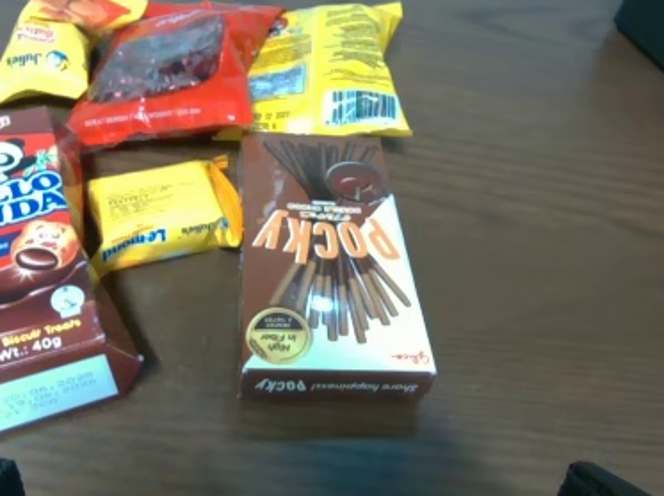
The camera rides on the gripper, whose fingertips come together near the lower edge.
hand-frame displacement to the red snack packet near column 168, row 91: 2.5 inches left, 1.2 inches up, 9.9 inches forward
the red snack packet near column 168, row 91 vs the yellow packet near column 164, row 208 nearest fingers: The yellow packet
